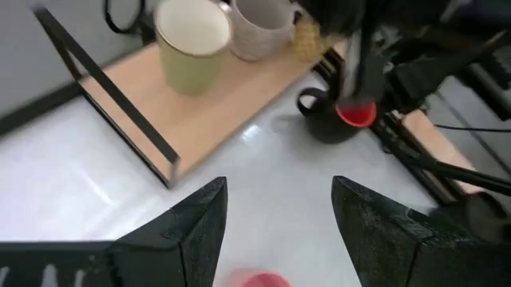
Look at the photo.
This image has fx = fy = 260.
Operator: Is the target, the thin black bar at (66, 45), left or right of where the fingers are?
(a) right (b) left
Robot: (b) left
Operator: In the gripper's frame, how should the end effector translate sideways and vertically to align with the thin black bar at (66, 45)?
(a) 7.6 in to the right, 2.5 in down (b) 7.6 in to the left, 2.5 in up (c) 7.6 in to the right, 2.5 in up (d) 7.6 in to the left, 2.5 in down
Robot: (b) 7.6 in to the left, 2.5 in up
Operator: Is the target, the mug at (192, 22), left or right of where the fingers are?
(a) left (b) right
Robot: (a) left
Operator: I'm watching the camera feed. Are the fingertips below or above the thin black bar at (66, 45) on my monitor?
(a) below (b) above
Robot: (a) below
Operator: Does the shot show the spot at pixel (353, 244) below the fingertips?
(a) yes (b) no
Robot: (a) yes
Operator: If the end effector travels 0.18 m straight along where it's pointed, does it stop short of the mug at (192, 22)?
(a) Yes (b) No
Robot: (a) Yes
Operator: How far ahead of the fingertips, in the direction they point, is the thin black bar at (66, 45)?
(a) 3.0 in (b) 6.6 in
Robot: (b) 6.6 in
